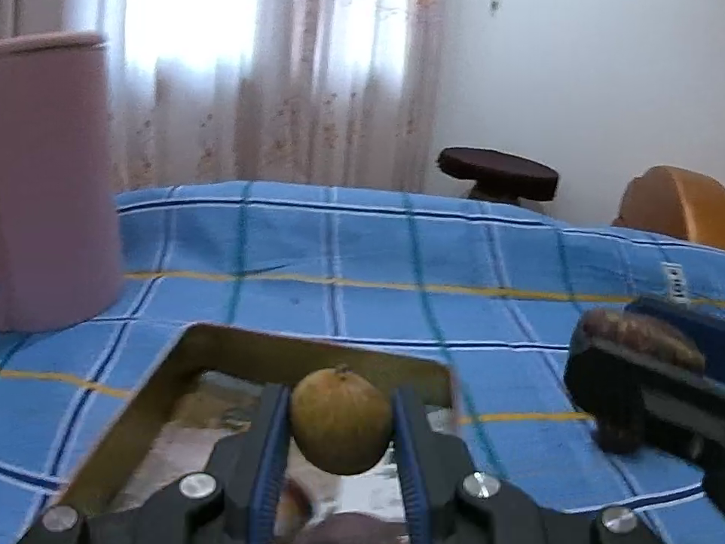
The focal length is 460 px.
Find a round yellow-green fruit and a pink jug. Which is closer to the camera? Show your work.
Round yellow-green fruit: at (343, 419), depth ≈ 10.7 cm
Pink jug: at (14, 188), depth ≈ 25.0 cm
Depths: 10.7 < 25.0
Closer: round yellow-green fruit
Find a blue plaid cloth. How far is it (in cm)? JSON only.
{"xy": [353, 249], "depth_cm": 41.1}
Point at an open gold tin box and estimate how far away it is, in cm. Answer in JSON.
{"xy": [157, 408], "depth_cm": 21.8}
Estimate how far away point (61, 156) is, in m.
0.269
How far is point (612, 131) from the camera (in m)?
2.090
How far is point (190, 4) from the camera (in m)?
0.996
